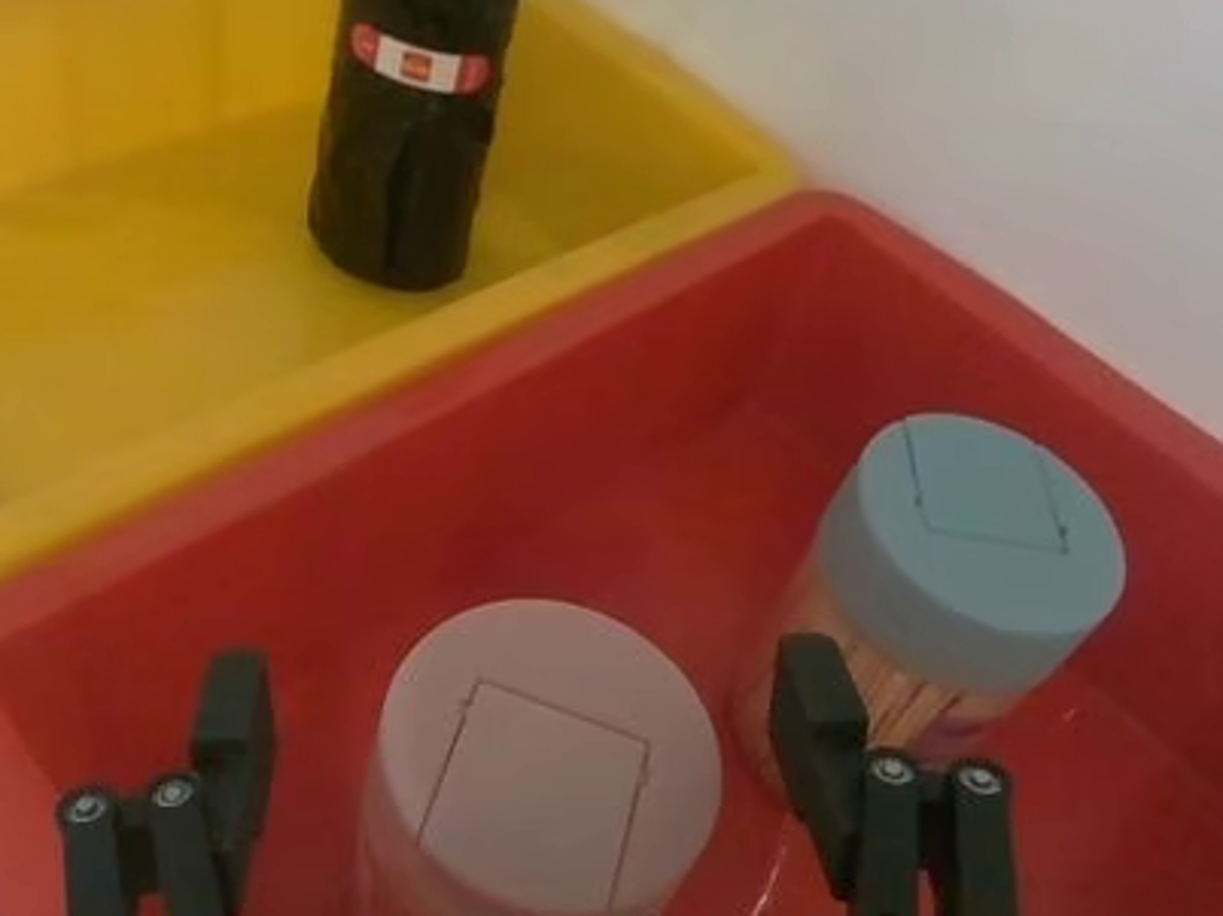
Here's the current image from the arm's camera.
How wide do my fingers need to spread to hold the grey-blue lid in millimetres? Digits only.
45
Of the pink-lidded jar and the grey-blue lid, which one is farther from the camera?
grey-blue lid
